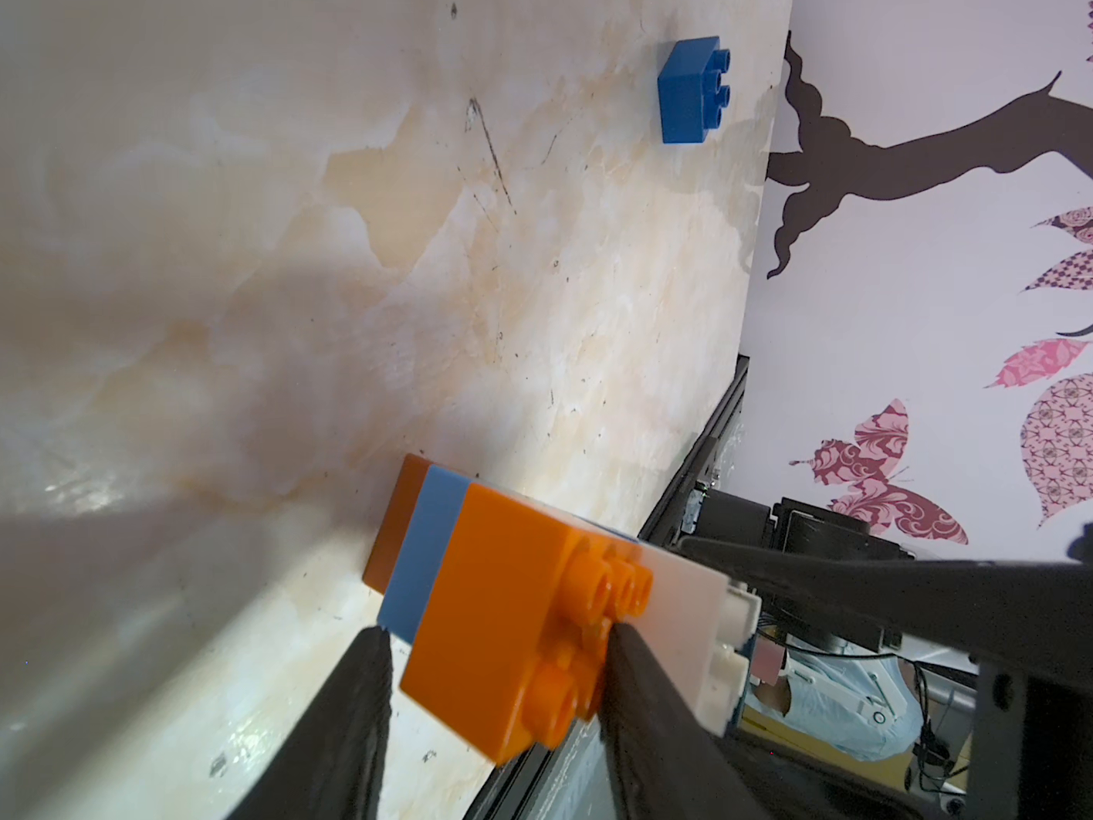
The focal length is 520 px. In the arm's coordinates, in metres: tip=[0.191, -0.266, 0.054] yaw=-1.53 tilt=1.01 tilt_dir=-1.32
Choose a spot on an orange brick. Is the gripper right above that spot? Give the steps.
Orange brick: at (490, 627)
Where the gripper would land: (339, 576)
Error right in the image ~ -0.014 m, after correcting for the viewing angle (in raw pixels, the point is right of the landing spot)
Error up in the image ~ 0.021 m, after correcting for the viewing angle (in raw pixels, the point is below the landing spot)
Image right, in the arm's axes = (cos(yaw), sin(yaw)) = (cos(-1.53), sin(-1.53)) = (0.041, -0.999)
Image up, in the arm's axes = (-sin(yaw), cos(yaw)) = (0.999, 0.041)
Move = error right * image right + error up * image up = -0.014 * (0.041, -0.999) + 0.021 * (0.999, 0.041) = (0.020, 0.015) m
New position = tip + move = (0.191, -0.266) + (0.020, 0.015) = (0.211, -0.251) m
Length of the move = sqrt(0.020**2 + 0.015**2) = 0.025 m
Lined up (within 0.02 m)? 0.025 >= 0.02, so no
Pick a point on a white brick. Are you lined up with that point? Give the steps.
White brick: at (697, 627)
Where the gripper would land: (339, 576)
Error right in the image ~ 0.028 m
Error up in the image ~ -0.001 m
Image right, in the arm's axes = (cos(yaw), sin(yaw)) = (cos(-1.53), sin(-1.53)) = (0.041, -0.999)
Image up, in the arm's axes = (-sin(yaw), cos(yaw)) = (0.999, 0.041)
Move = error right * image right + error up * image up = 0.028 * (0.041, -0.999) + (-0.001) * (0.999, 0.041) = (0.000, -0.028) m
New position = tip + move = (0.191, -0.266) + (0.000, -0.028) = (0.191, -0.294) m
Length of the move = sqrt(0.000**2 + (-0.028)**2) = 0.028 m
Lined up (within 0.02 m)? 0.028 >= 0.02, so no
